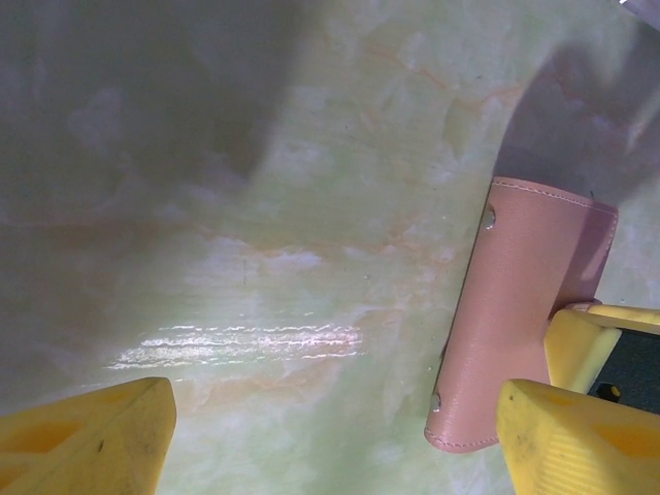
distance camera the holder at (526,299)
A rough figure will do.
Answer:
About 15 cm.
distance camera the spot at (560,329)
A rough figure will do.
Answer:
About 15 cm.
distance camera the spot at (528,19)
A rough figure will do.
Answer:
About 15 cm.
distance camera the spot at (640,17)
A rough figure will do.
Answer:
About 17 cm.
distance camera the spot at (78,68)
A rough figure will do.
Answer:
About 9 cm.
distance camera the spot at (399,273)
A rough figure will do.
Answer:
About 15 cm.
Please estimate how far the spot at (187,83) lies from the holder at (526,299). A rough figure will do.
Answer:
About 14 cm.
